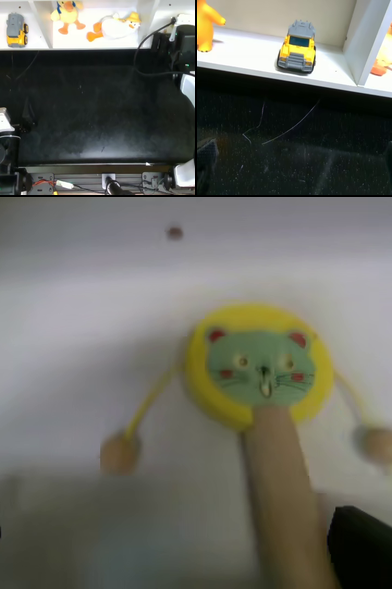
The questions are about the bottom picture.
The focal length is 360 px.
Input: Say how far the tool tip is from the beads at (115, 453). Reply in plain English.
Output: The beads at (115, 453) lies roughly 3.0cm from the fingertips.
